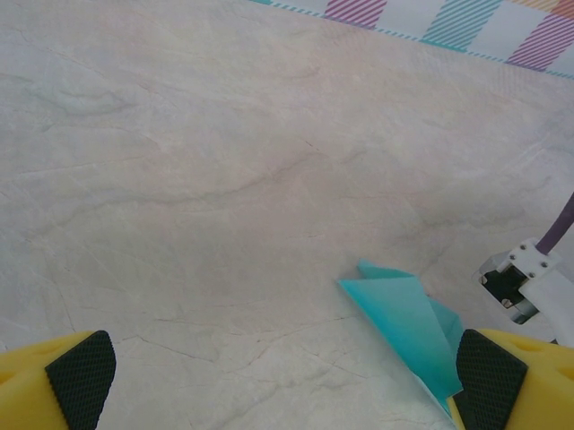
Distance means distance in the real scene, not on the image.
**Question:** Checking: how far is the spot at pixel (x=186, y=268) from the spot at pixel (x=165, y=291)?
**Answer:** Roughly 2.5cm.

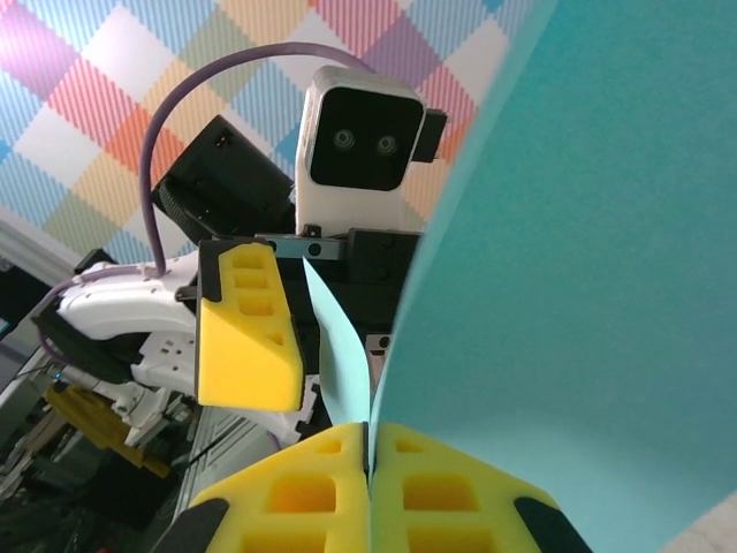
**Question:** Checking: how far is the spot at pixel (x=289, y=159) from the spot at pixel (x=370, y=320)?
**Answer:** Roughly 51.2cm.

